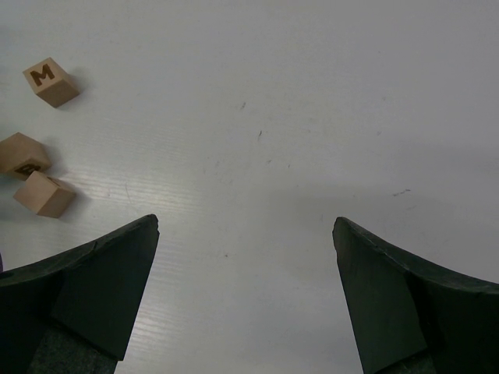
how far is the plain tan wood block at pixel (23,156) away from the gripper tips
Options: 38.8cm | 24.3cm
Answer: 24.3cm
